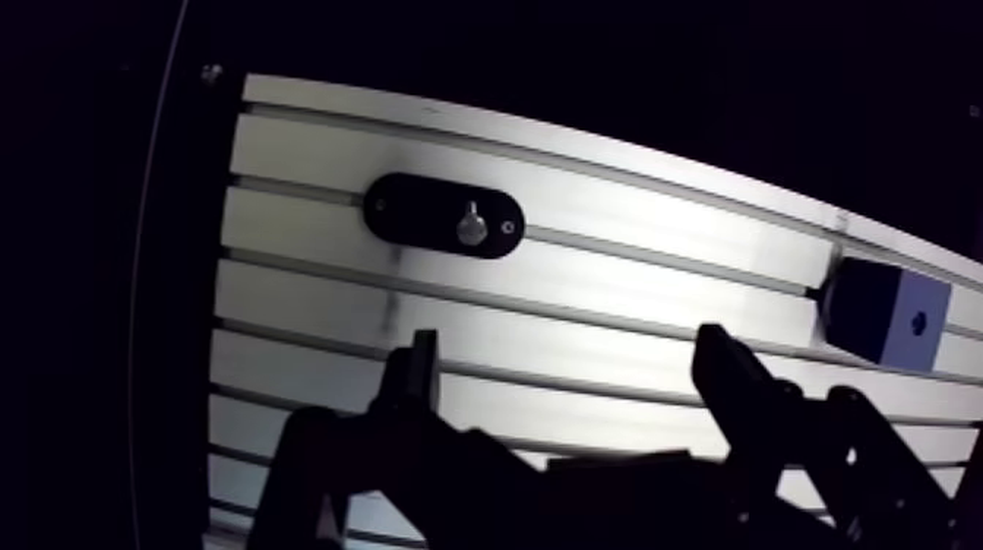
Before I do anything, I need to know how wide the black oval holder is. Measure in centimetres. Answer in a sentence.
The real width of the black oval holder is roughly 4.5 centimetres.
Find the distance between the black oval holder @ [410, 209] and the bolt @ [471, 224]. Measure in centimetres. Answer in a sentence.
Between the black oval holder and the bolt, the distance is 5.7 centimetres.
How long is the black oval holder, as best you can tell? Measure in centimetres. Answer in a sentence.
At its longest, the black oval holder measures roughly 10.5 centimetres.
